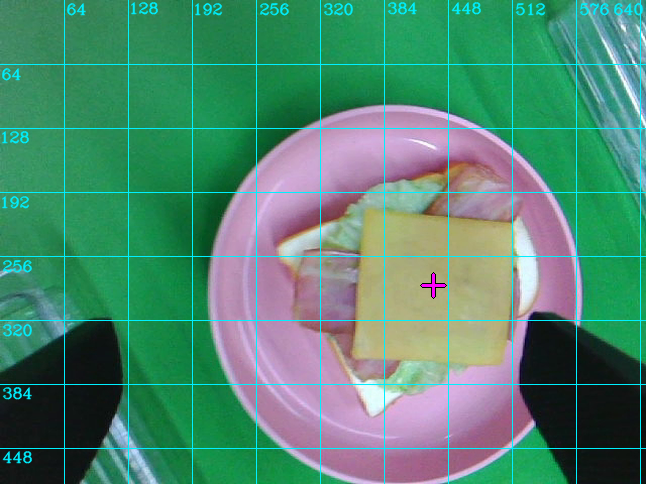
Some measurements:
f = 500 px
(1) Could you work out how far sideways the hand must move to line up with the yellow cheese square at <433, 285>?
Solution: 63 mm right
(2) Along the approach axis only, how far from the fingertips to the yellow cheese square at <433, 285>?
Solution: 139 mm
